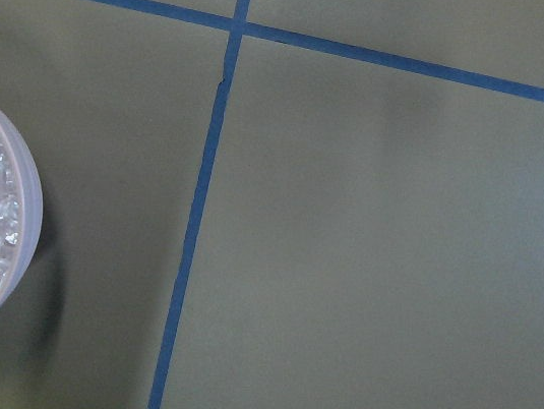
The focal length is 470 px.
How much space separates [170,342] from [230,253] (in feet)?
0.284

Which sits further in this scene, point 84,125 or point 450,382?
point 450,382

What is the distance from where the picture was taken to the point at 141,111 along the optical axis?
36.7cm

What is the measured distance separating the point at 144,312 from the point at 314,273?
14.0 cm

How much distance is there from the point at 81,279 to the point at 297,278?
0.567 feet

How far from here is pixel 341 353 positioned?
38.6 centimetres

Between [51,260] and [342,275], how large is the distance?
233mm

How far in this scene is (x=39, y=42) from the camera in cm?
36.0

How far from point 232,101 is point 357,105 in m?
0.099

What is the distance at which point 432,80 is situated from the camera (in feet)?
1.220

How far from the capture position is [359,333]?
0.386 meters

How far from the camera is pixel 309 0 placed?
364 mm

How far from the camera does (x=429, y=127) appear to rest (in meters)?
0.375

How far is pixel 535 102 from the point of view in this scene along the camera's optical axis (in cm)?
37.6

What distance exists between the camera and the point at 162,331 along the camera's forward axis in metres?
0.381

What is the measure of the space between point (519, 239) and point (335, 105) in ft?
0.601

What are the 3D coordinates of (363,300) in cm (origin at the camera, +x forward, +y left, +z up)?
(38.4, -7.4, -7.7)

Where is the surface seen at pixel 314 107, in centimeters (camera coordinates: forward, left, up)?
(37.1, -3.4, 7.7)

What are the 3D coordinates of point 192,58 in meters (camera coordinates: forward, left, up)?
(0.365, 0.062, 0.115)
